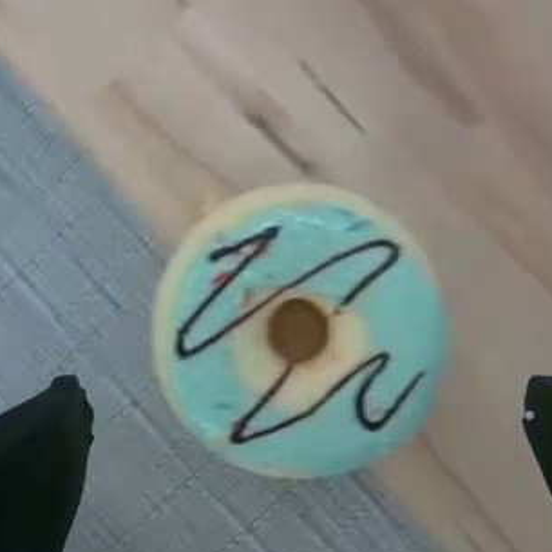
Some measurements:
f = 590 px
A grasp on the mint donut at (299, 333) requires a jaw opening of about 7.9 cm.
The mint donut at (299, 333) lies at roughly 16.6 cm from the camera.
